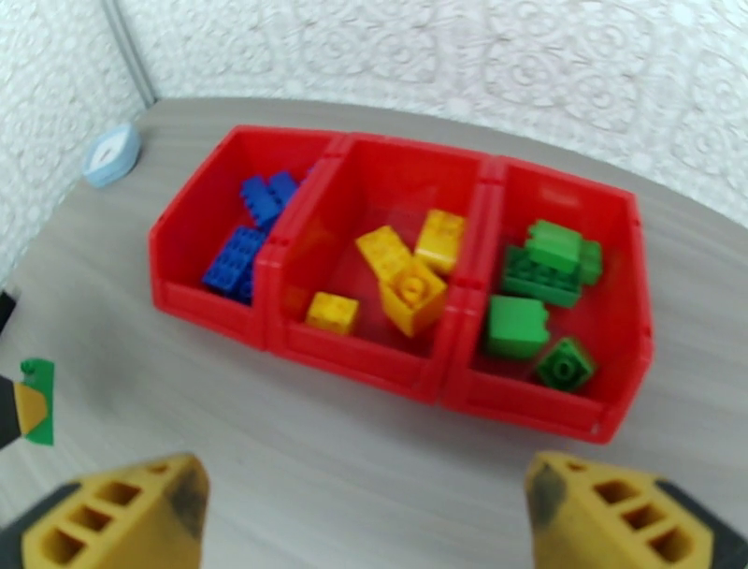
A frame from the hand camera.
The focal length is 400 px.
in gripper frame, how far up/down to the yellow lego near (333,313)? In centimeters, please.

down 6.0 centimeters

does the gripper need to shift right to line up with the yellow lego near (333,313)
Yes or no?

no

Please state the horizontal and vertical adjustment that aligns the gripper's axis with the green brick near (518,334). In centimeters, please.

right 9.3 centimeters, down 5.4 centimeters

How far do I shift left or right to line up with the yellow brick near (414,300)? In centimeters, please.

right 2.6 centimeters

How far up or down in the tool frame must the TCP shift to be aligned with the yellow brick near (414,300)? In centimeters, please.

down 4.3 centimeters

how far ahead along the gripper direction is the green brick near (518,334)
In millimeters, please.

about 143 millimeters

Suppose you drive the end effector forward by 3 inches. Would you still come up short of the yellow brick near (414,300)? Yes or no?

yes

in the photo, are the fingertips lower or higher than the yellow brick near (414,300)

lower

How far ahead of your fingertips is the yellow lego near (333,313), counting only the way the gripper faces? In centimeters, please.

about 18.2 centimeters

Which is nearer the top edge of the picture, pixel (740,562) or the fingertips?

the fingertips

